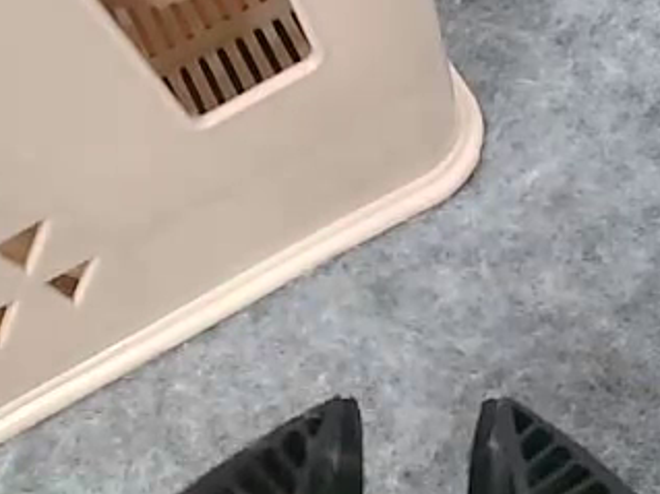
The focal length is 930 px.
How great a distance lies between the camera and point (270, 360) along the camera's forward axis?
191 millimetres

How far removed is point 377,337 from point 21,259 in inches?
2.64

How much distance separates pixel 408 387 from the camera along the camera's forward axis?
180 mm

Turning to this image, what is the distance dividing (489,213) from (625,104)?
0.038 m

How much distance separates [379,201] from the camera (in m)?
0.195

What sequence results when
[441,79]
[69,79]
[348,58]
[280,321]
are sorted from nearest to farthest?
1. [69,79]
2. [348,58]
3. [441,79]
4. [280,321]

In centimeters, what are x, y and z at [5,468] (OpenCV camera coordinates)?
(-6.6, 4.5, 19.8)

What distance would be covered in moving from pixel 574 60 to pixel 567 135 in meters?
0.019

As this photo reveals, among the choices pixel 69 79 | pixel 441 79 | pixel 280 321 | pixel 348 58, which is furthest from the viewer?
pixel 280 321

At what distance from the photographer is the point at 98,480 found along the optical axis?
191 mm

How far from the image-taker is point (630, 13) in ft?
0.660

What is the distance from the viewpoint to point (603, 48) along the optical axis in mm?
199

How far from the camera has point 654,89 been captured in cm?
19.2

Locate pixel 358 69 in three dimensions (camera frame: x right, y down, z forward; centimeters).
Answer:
(0.5, -2.9, 15.6)

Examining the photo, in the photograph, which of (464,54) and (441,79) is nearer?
(441,79)

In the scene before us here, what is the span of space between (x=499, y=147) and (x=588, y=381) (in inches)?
2.15

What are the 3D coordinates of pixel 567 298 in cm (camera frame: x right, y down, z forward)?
(4.6, 1.0, 17.8)

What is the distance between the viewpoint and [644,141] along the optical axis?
0.615ft

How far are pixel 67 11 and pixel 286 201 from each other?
0.220ft

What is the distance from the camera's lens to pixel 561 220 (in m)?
0.185

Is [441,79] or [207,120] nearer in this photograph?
[207,120]

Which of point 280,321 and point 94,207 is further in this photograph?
point 280,321

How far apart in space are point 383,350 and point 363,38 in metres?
0.064
